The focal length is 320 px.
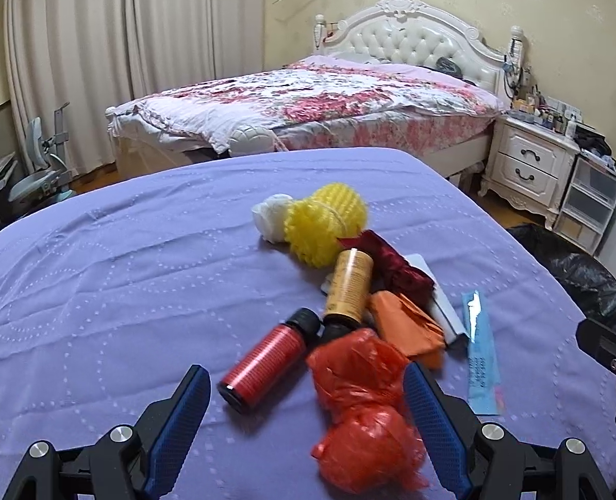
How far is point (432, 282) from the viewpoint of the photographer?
19.7 cm

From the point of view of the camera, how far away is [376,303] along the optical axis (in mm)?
195

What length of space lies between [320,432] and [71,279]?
26.4 cm

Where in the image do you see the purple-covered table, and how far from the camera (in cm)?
[96, 303], 21.5 cm

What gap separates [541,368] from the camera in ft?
0.518

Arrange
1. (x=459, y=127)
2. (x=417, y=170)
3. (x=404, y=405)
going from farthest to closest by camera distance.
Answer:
(x=459, y=127), (x=417, y=170), (x=404, y=405)

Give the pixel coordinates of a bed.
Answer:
(328,97)

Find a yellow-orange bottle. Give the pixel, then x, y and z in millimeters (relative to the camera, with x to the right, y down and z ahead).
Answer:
[348, 285], at (25, 21, 190)

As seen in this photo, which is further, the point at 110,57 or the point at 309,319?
the point at 110,57

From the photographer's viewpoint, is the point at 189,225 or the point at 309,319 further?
the point at 189,225

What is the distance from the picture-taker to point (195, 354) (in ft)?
0.592

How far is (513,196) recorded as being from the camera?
161.5cm

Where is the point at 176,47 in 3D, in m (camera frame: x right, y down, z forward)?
(-1.159, -1.878, 2.252)

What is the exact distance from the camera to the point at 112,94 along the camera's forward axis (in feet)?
6.838

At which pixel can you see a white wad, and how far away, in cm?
[271,213], 25.5 cm

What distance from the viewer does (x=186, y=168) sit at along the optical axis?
1.464 feet

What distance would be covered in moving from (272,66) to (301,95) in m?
2.585

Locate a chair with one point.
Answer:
(39,169)

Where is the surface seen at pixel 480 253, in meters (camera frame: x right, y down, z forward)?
(0.157, -0.001, 0.258)

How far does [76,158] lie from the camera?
2113 mm

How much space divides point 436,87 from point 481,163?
0.545 meters

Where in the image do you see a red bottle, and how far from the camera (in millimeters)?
[268, 360], 155 millimeters

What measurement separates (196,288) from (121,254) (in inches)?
4.10
